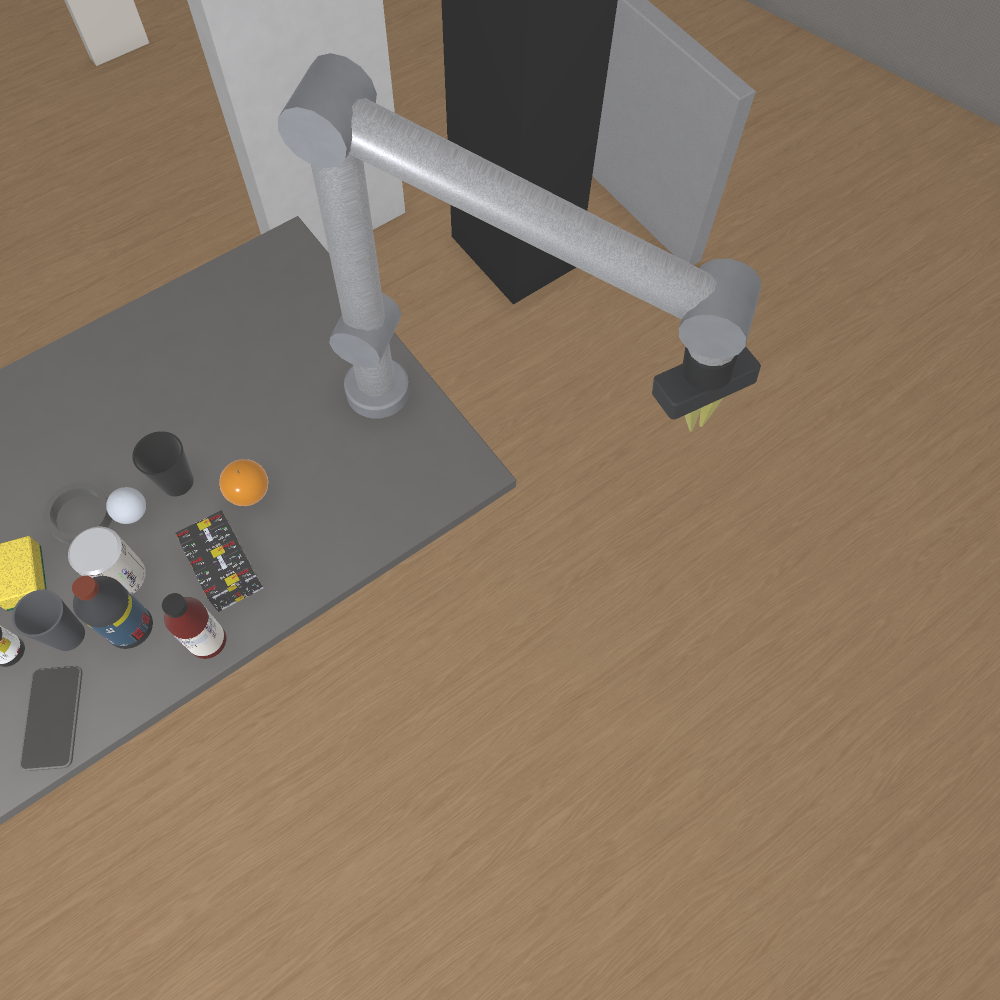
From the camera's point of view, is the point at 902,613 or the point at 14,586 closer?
the point at 14,586

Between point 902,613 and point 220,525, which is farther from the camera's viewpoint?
point 902,613

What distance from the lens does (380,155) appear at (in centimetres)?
100.1

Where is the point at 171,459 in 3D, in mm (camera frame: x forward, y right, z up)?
(1440, -519, 64)

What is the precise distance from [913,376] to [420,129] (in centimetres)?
203.3

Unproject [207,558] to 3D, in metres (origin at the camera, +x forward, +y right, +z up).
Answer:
(1.332, -0.427, -0.085)

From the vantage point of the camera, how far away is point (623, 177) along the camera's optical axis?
9.057 ft

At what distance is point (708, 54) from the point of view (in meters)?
2.252

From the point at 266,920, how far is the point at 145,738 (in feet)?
1.648

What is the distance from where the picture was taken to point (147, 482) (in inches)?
57.17

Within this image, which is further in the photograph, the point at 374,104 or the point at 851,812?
the point at 851,812

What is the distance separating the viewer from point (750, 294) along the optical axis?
107.2cm

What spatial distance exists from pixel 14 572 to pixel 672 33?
1.955 m

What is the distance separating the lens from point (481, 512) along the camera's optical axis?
2.388 meters

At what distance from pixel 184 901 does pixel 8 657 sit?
93.5cm

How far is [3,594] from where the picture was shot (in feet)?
4.347

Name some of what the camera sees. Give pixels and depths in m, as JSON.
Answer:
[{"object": "bottle", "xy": [193, 625], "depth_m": 1.224}, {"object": "cup", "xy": [160, 459], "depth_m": 1.429}]

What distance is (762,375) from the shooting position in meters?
2.588
